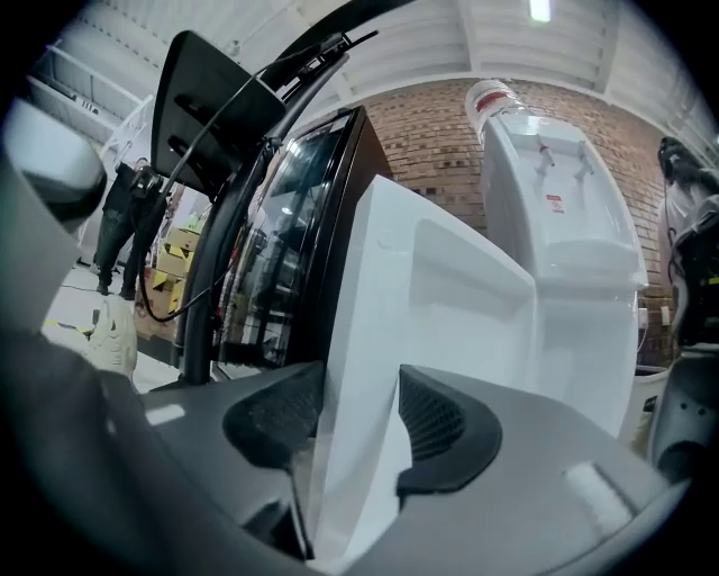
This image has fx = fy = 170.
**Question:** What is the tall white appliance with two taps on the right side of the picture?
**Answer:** A water dispenser

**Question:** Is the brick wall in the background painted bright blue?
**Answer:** No, the brick wall is a brownish colour.

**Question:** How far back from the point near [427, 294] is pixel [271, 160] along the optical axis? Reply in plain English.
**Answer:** 15.3 centimetres behind.

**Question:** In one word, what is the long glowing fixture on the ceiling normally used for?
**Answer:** Lighting

